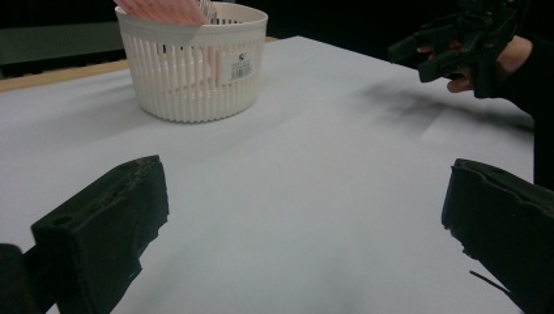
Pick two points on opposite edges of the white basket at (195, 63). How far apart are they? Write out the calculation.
True size ≈ 13.5 cm
Edge pixels: (130, 66), (260, 59)
Size in the image = √((260 − 130)² + (66 − 59)²) = 130 px
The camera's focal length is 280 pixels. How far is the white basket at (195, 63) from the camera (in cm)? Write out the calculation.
Distance from the camera = focal length × true size / size in the image = 280 × 13.5 / 130 = 29.1 cm
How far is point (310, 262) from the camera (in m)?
0.18
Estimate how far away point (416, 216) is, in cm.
23.0
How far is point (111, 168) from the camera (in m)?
0.24
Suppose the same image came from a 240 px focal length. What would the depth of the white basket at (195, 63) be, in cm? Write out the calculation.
Distance from the camera = focal length × true size / size in the image = 240 × 13.5 / 130 = 24.9 cm
